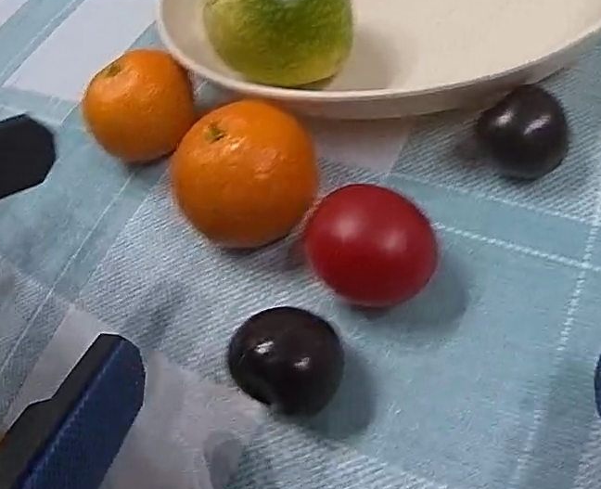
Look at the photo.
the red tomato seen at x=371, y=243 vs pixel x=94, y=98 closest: the red tomato seen at x=371, y=243
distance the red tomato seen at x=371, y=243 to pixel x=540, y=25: 0.12 m
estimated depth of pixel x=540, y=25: 0.18 m
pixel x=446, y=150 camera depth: 0.16 m
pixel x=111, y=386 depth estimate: 0.10 m
